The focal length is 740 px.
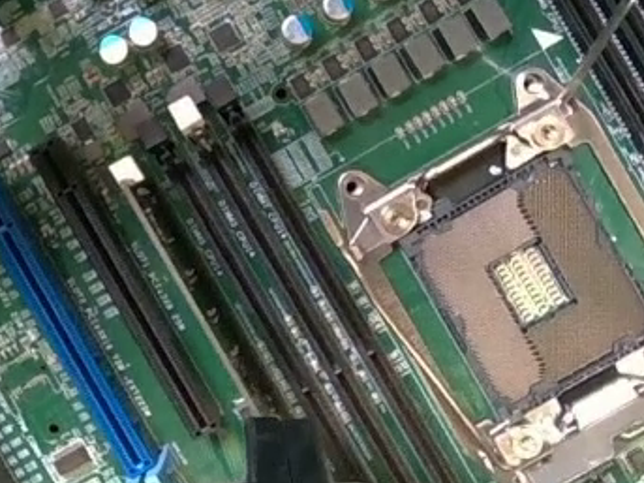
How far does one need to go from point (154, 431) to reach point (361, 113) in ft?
0.346

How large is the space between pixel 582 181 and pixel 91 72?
13.9 centimetres

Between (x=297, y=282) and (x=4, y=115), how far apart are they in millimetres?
94

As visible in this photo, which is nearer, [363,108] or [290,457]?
[290,457]

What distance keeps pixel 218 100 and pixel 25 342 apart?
89 mm

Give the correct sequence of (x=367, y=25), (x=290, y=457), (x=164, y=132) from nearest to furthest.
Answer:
(x=290, y=457) < (x=164, y=132) < (x=367, y=25)

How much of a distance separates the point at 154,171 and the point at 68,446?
0.267 ft

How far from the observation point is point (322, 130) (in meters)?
0.198

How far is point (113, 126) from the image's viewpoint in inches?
7.85

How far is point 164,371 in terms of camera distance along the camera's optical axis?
7.76 inches

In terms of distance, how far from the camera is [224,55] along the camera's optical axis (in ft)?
0.656

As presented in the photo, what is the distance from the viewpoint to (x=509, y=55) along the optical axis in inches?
8.15

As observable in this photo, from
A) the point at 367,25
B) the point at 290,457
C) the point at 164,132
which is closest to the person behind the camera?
the point at 290,457

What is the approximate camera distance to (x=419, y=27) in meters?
0.204

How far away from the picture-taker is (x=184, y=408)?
0.654 ft

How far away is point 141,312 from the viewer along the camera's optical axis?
20.1cm

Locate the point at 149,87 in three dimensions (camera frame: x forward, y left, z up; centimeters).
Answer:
(19.9, 4.8, 4.3)

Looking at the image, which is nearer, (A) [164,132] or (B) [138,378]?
(A) [164,132]

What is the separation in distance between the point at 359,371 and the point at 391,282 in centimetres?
2.6

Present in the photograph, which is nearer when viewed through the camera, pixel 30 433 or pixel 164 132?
pixel 164 132

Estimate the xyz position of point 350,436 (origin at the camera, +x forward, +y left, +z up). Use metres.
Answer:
(0.213, -0.007, -0.053)

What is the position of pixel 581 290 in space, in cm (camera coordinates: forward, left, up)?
(21.4, -7.0, -1.3)

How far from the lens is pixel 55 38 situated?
195 mm
